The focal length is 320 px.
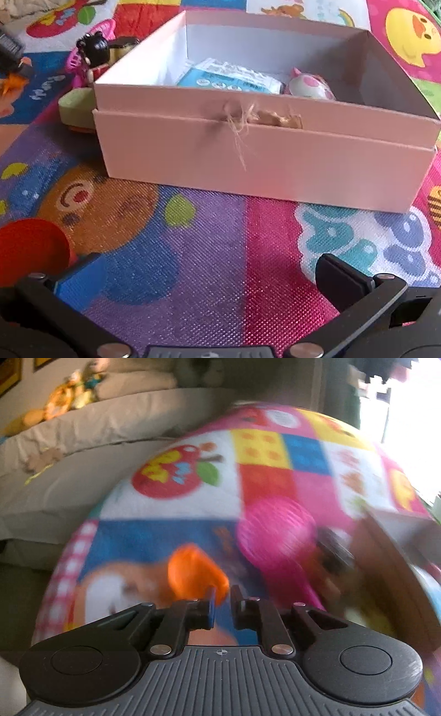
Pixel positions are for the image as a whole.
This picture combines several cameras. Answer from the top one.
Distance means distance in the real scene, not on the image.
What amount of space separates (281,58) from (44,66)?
1.025 feet

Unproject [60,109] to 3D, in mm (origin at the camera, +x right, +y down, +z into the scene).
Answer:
(-128, -56, 235)

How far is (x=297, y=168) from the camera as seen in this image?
0.582 feet

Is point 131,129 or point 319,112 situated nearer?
point 319,112

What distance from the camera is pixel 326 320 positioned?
0.136 m

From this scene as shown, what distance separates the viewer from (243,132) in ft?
0.552

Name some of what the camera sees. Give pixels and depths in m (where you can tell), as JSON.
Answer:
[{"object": "blue packet", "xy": [230, 81]}, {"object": "pink box", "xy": [268, 149], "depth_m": 0.172}, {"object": "small black-haired doll", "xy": [94, 51], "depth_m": 0.274}, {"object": "red dish", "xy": [22, 252], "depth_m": 0.153}, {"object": "pink pig toy", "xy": [309, 86], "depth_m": 0.229}, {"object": "play mat", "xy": [188, 246], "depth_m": 0.170}]

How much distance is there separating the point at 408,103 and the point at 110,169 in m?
0.203

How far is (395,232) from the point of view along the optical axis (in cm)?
17.5

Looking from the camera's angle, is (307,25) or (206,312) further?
(307,25)

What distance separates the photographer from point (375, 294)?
7.8 centimetres

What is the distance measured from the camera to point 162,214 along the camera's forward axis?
0.187m

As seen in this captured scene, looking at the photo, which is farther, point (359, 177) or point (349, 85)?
point (349, 85)

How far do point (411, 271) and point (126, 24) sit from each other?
1.501 ft

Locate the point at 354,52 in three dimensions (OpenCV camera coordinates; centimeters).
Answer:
(14.1, -13.1, 30.1)

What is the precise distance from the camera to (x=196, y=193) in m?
0.200

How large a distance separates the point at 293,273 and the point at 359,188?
0.064 m

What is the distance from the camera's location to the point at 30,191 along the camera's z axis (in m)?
0.198
